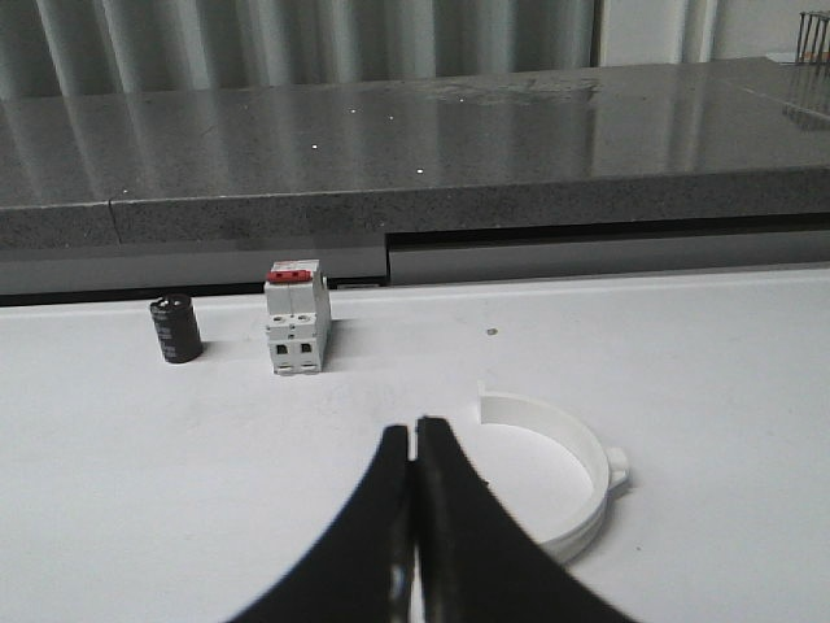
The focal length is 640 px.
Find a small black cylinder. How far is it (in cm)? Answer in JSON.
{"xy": [171, 312], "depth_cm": 47.5}
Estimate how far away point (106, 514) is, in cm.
36.0
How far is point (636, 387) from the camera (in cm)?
43.3
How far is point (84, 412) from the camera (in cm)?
44.8
